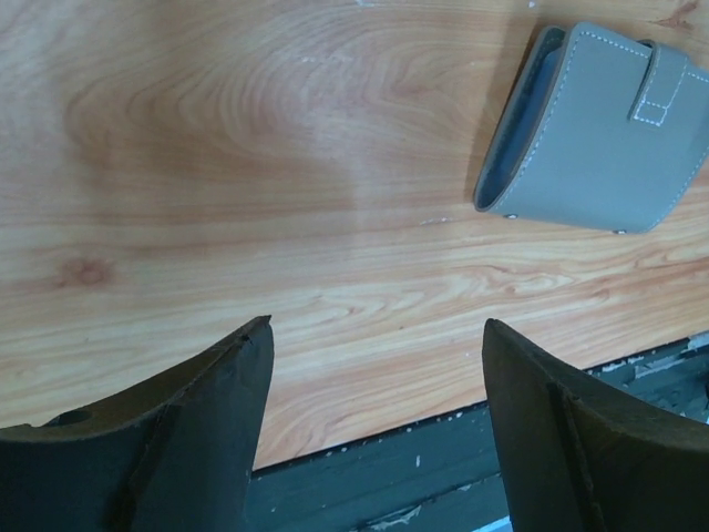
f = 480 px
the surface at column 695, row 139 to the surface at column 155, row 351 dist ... 10 inches
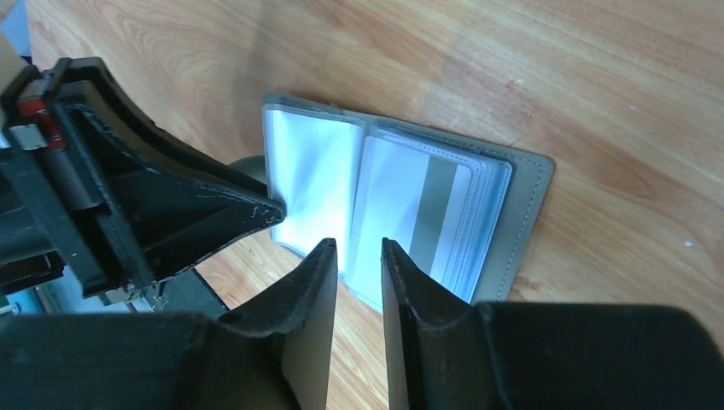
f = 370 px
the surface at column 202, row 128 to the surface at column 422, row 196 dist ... 8 inches
